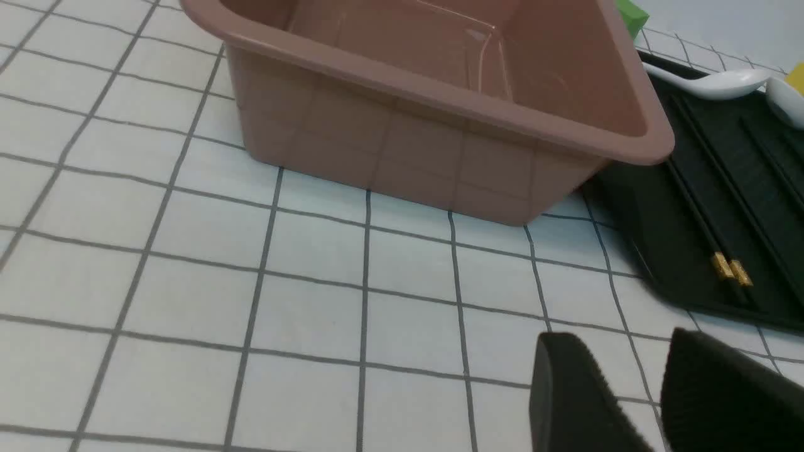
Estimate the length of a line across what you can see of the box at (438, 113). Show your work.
Real size ≈ 20.7 cm
Opposite edges: (239, 113), (664, 113)
Apparent size = 664 - 239 = 425 px
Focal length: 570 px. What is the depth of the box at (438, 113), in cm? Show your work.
Distance from the camera = focal length × real size / apparent size = 570 × 20.7 / 425 = 27.8 cm
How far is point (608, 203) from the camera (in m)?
0.366
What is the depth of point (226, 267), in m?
0.250
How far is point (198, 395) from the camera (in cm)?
20.9
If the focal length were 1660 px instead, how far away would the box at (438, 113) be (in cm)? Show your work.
Distance from the camera = focal length × real size / apparent size = 1660 × 20.7 / 425 = 80.9 cm
